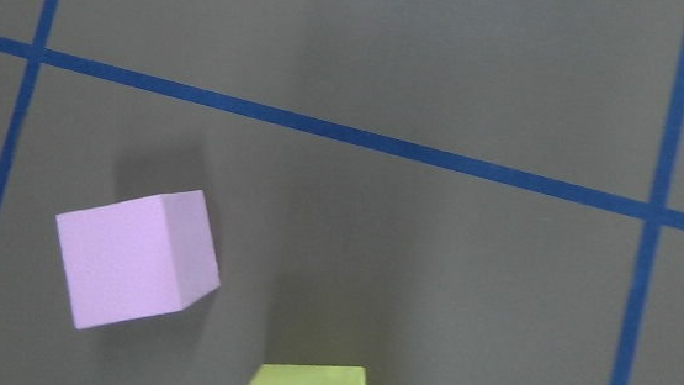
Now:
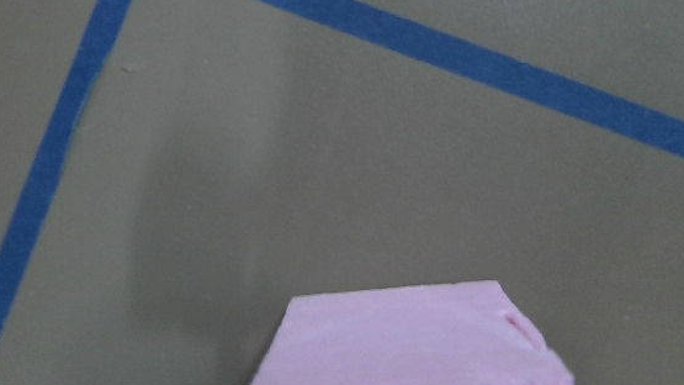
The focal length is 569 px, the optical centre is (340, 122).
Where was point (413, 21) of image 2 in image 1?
[157, 76]
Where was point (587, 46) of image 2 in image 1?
[234, 77]
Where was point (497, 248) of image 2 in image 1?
[203, 174]
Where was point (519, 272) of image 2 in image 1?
[214, 183]
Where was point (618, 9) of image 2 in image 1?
[246, 59]
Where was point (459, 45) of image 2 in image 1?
[177, 84]
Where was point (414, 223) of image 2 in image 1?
[165, 167]
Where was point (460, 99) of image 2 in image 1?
[181, 108]
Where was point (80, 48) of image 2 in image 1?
[15, 105]
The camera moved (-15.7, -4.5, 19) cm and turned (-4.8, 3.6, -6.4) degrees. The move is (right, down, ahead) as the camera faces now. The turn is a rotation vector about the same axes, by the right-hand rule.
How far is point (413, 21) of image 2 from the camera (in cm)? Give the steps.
Match in image 1: (157, 76)
Lens distortion: small
Without the rotation = (157, 76) rotated by (4.8, -3.6, 6.4) degrees = (124, 3)
Disparity in x = 124 − 413 = -289 px
Pixels from centre = 124 − 340 = -216 px
Depth = (focal length × move right − pixels from centre × move ahead) / disparity = (569 × (-15.7) − (-216) × 19) / (-289) = (-8933.3 − (-4104)) / (-289) = -4829.3 / (-289) = 16.7 cm
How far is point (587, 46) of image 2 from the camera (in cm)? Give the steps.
Match in image 1: (234, 77)
Lens distortion: small
Without the rotation = (234, 77) rotated by (4.8, -3.6, 6.4) degrees = (204, 14)
Disparity in x = 204 − 587 = -383 px
Pixels from centre = 204 − 340 = -136 px
Depth = (focal length × move right − pixels from centre × move ahead) / disparity = (569 × (-15.7) − (-136) × 19) / (-383) = (-8933.3 − (-2584)) / (-383) = -6349.3 / (-383) = 16.6 cm
